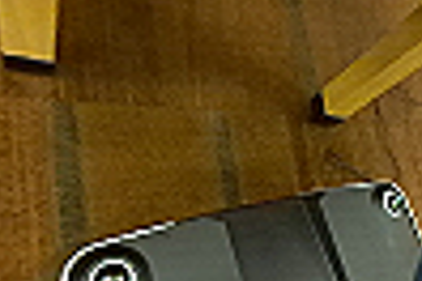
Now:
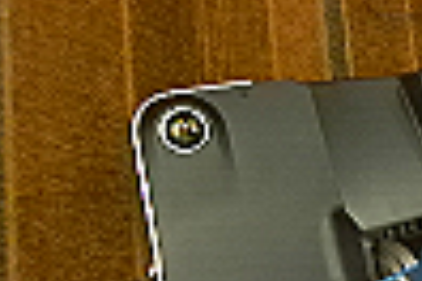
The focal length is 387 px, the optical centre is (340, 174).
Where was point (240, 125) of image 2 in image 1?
[163, 267]
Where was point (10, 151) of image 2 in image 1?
out of view
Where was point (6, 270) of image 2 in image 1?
out of view
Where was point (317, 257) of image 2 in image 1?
out of view
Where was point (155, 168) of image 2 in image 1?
out of view
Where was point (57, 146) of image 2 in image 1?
out of view
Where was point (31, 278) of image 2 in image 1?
out of view
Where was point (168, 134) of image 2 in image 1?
out of view
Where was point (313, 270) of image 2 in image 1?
out of view
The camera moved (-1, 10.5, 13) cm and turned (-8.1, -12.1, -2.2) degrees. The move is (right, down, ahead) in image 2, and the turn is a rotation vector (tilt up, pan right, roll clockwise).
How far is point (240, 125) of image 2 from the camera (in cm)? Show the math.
Same point in image 1: (163, 267)
Lens distortion: small
With the camera's turn undone = (163, 267) rotated by (8.1, 12.1, 2.2) degrees = (255, 201)
Shift in y = 201 - 125 = 76 px
Pixels from centre = 201 - 174 = 27 px
Depth = (focal length × move down - pixels from centre × move ahead) / shift = (387 × 10.5 - 27 × 13) / 76 = (4063.5 - 351) / 76 = 3712.5 / 76 = 48.8 cm
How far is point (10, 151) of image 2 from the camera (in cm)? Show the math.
Same point in image 1: out of view, so can't triangulate
Estimated depth ≈ 62.7 cm
